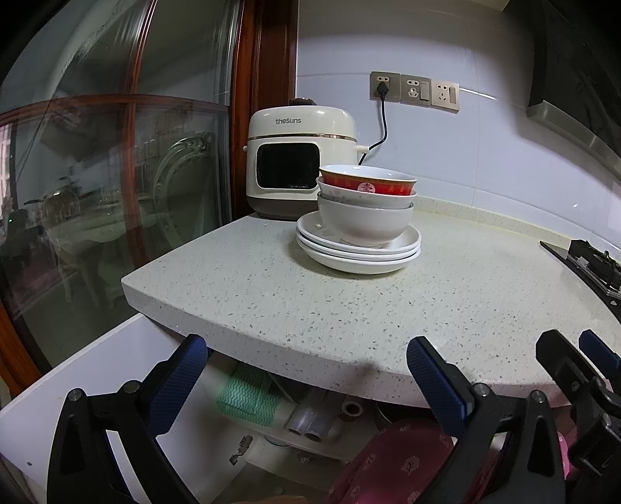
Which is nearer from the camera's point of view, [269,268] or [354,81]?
[269,268]

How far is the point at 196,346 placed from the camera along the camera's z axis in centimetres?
9.4

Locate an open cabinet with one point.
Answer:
(271,407)

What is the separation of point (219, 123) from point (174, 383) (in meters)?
0.621

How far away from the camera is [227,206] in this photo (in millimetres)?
601

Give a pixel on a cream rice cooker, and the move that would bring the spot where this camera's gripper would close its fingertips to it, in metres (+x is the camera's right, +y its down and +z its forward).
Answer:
(300,159), offset (-0.010, -0.206, 0.231)

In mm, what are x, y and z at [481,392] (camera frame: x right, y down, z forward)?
(63, 46, 60)

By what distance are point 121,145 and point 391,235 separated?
1.491 feet

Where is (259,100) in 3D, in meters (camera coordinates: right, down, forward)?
(-0.139, -0.474, 0.562)

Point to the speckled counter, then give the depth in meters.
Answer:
[349, 302], 0.211 meters

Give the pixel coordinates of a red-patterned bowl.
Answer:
(366, 180)

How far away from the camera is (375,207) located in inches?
8.54

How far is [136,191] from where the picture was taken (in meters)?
0.357

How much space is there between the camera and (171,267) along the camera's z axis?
0.847ft

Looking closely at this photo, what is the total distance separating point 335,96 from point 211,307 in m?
0.645

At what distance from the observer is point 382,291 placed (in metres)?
0.228

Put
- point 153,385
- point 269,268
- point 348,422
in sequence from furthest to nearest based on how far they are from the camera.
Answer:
point 348,422 > point 269,268 > point 153,385

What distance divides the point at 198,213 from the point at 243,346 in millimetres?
487

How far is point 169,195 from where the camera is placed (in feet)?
1.471

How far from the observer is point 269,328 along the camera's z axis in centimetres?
17.7

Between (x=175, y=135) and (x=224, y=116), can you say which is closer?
(x=175, y=135)
